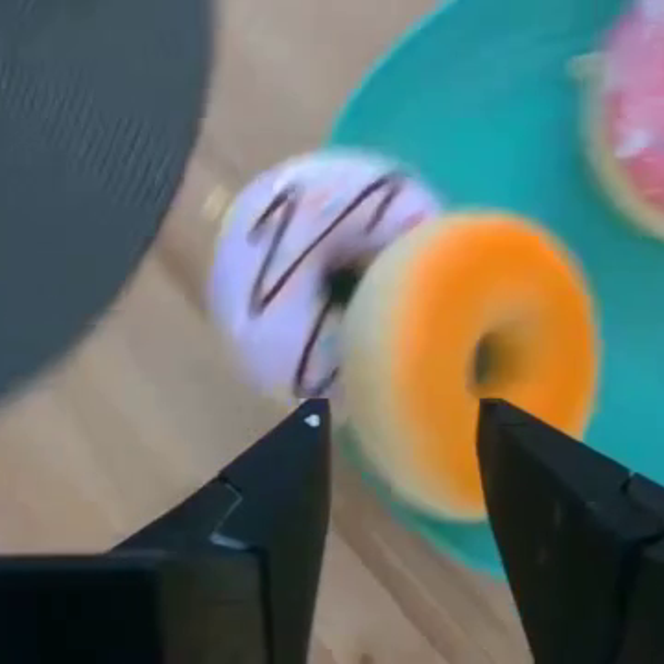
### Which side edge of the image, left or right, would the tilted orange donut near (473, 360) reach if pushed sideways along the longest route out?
left

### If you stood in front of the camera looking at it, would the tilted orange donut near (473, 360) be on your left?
yes

